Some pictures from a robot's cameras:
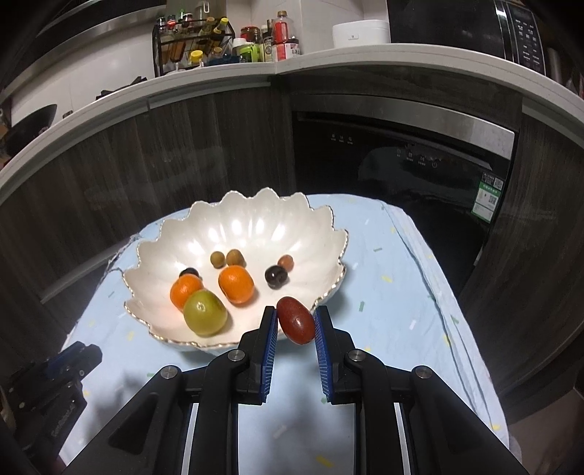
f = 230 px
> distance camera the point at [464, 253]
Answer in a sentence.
The point at [464, 253] lies at roughly 36.4 centimetres from the camera.
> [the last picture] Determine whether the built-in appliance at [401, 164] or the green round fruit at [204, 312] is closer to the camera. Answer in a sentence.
Of the green round fruit at [204, 312] and the built-in appliance at [401, 164], the one nearer the lens is the green round fruit.
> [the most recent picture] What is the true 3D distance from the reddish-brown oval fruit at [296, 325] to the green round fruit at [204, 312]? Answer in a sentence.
The distance from the reddish-brown oval fruit at [296, 325] to the green round fruit at [204, 312] is 13.4 centimetres.
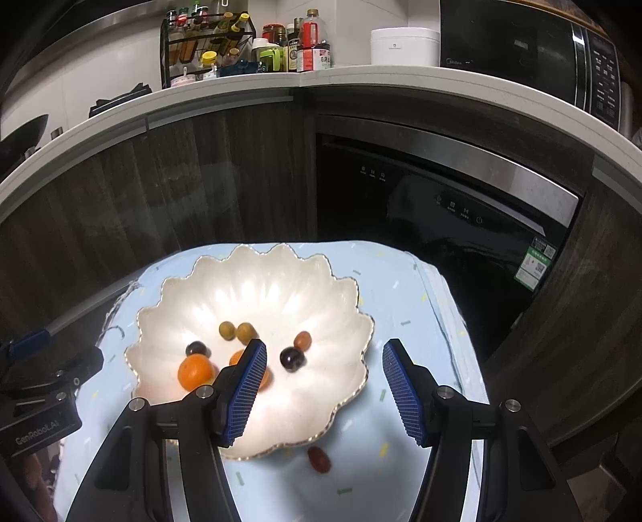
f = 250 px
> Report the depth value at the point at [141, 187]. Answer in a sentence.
The depth of the point at [141, 187] is 40.1 centimetres.
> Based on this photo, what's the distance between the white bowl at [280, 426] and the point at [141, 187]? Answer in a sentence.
The actual distance between the white bowl at [280, 426] and the point at [141, 187] is close to 52.7 centimetres.
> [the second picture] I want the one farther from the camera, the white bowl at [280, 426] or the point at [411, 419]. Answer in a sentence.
Between the white bowl at [280, 426] and the point at [411, 419], the one lying at greater depth is the white bowl at [280, 426].
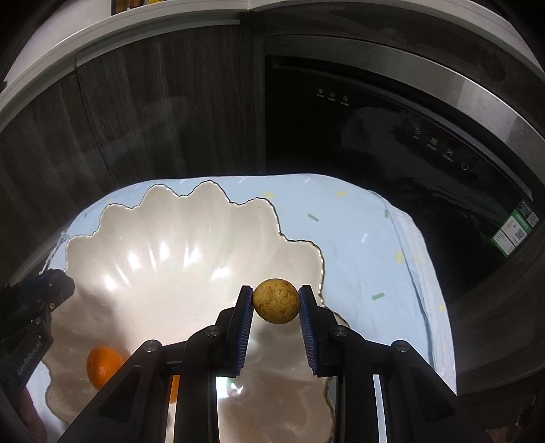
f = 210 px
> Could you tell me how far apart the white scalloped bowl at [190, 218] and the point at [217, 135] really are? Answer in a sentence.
The real-world distance between the white scalloped bowl at [190, 218] and the point at [217, 135] is approximately 37.2 centimetres.
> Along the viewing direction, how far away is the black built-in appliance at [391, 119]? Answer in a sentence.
The black built-in appliance at [391, 119] is at a depth of 24.3 centimetres.
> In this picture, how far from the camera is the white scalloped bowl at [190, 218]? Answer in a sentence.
From the viewpoint of this photo, the white scalloped bowl at [190, 218] is 19.9 centimetres away.
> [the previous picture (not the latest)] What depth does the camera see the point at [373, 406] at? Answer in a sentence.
Looking through the camera, the point at [373, 406] is about 23.7 centimetres away.
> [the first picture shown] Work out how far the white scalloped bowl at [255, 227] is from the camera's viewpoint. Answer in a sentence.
Seen from the camera, the white scalloped bowl at [255, 227] lies at a depth of 36.1 centimetres.
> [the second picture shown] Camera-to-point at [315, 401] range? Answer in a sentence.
The point at [315, 401] lies at roughly 23.1 centimetres from the camera.
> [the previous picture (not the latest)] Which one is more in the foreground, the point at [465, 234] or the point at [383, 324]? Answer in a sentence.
Between the point at [465, 234] and the point at [383, 324], the one closer to the camera is the point at [383, 324].
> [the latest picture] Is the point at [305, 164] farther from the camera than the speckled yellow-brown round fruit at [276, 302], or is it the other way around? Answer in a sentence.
Of the point at [305, 164] and the speckled yellow-brown round fruit at [276, 302], the more remote from the camera is the point at [305, 164].
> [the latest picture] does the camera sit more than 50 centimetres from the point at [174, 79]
no
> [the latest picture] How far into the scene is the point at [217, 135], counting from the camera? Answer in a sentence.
The depth of the point at [217, 135] is 48.0 centimetres.
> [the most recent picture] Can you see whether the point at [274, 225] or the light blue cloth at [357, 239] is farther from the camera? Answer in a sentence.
Between the point at [274, 225] and the light blue cloth at [357, 239], the object deeper in the scene is the light blue cloth at [357, 239].
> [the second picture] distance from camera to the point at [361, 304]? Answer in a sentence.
The camera sees the point at [361, 304] at a depth of 35.1 centimetres.
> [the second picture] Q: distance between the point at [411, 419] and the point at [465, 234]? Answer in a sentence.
A string stretched from the point at [411, 419] to the point at [465, 234] would measure 39.3 centimetres.
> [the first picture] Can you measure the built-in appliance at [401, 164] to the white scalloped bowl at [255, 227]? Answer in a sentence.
The straight-line distance between the built-in appliance at [401, 164] and the white scalloped bowl at [255, 227] is 32.5 centimetres.
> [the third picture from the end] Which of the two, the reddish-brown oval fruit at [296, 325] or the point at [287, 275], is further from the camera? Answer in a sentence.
Seen from the camera, of the reddish-brown oval fruit at [296, 325] and the point at [287, 275] the further one is the point at [287, 275].
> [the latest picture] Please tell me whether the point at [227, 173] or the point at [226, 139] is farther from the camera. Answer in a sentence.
Comparing the point at [226, 139] and the point at [227, 173], the more distant object is the point at [227, 173].
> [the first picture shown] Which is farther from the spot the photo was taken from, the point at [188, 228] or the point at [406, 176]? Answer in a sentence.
Of the point at [188, 228] and the point at [406, 176], the more remote from the camera is the point at [406, 176].
